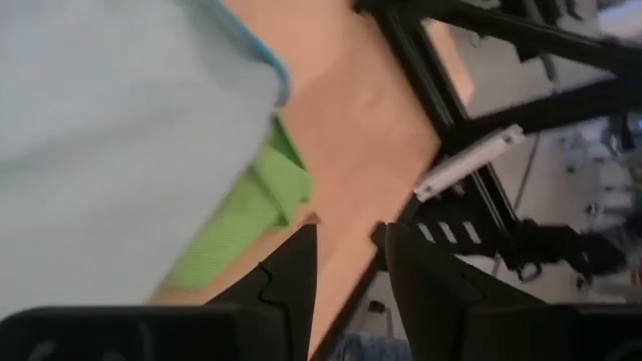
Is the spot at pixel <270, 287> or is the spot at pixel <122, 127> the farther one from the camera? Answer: Comparing the spot at pixel <122, 127> and the spot at pixel <270, 287>, the more distant object is the spot at pixel <122, 127>.
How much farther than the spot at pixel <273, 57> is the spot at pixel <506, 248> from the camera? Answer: Along the optical axis, the spot at pixel <506, 248> is offset behind the spot at pixel <273, 57> by 30 cm.
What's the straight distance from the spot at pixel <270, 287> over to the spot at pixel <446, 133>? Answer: The distance separating the spot at pixel <270, 287> and the spot at pixel <446, 133> is roughly 46 cm.
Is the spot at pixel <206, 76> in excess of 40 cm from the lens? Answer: No
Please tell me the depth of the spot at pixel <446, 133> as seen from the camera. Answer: The camera sees the spot at pixel <446, 133> at a depth of 47 cm.
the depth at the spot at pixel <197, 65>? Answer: The distance from the camera to the spot at pixel <197, 65> comes out to 22 cm.
